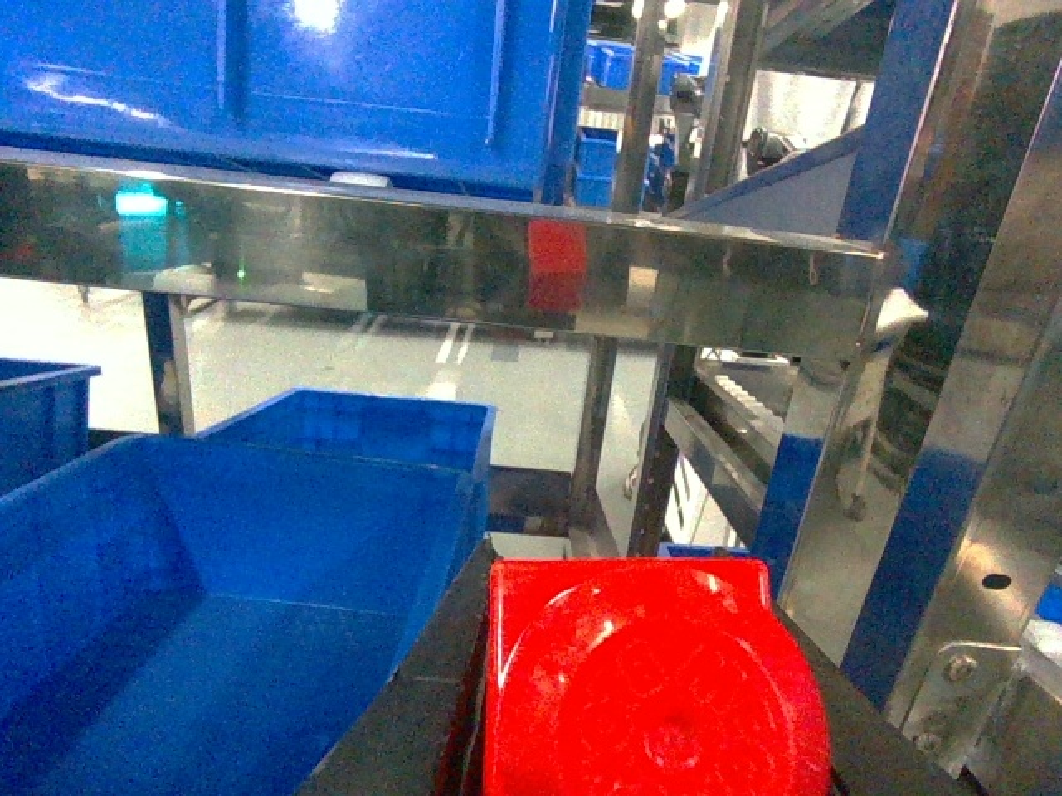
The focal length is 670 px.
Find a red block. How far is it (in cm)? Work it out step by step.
Pixel: (647, 680)
Opposite edges: (487, 676), (813, 676)
Span in the image = 813 - 487 = 326 px
True span ~ 3.2 cm
Depth = focal length * true span / span in the image = 670 * 3.2 / 326 = 6.6 cm
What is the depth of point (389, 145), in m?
0.256
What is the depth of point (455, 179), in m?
0.259
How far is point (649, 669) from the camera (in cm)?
6.3
